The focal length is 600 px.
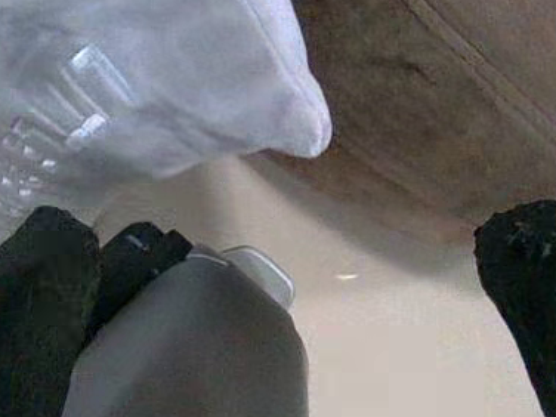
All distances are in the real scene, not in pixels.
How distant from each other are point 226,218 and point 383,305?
8.39 inches

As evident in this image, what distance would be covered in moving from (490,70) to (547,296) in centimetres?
24.1

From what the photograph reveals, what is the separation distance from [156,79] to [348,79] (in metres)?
0.155

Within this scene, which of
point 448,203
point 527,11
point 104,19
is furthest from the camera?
point 448,203

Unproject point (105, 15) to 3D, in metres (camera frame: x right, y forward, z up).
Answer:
(-0.063, 0.213, 0.071)

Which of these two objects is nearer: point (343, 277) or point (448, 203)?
point (448, 203)

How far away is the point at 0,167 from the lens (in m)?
0.282

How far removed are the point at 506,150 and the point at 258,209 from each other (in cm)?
33.4

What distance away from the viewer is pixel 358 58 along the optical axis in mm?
330

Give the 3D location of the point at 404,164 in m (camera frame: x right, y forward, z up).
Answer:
(0.084, 0.406, 0.030)

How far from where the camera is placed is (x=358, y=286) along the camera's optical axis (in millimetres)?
680

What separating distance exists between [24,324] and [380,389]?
65.4cm

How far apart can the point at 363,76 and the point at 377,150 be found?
3.04 inches

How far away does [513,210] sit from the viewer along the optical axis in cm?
10.0

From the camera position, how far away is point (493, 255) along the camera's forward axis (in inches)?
3.98

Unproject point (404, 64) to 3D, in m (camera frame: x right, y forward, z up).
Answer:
(0.066, 0.318, 0.076)

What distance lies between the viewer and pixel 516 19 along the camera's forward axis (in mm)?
287

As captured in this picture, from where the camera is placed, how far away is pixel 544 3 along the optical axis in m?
0.284

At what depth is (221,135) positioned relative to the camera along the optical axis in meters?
0.232

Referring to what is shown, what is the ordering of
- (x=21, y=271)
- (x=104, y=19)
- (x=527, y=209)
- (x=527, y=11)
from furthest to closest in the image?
(x=527, y=11) → (x=104, y=19) → (x=527, y=209) → (x=21, y=271)

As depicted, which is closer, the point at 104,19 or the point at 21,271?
the point at 21,271

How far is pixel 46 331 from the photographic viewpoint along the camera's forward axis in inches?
3.02

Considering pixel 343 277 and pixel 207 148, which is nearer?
pixel 207 148
